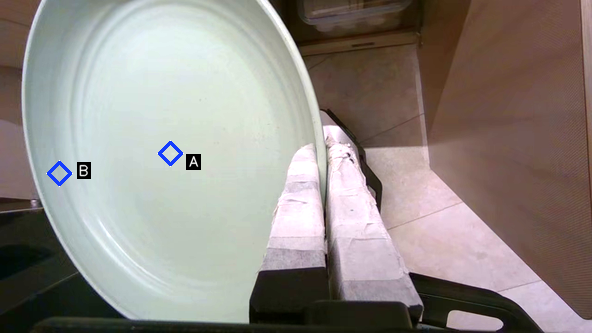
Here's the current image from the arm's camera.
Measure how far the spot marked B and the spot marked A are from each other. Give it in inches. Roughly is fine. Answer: 3 inches
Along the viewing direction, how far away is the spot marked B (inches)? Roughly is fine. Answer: 8 inches
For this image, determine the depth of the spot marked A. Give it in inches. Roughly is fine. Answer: 7 inches
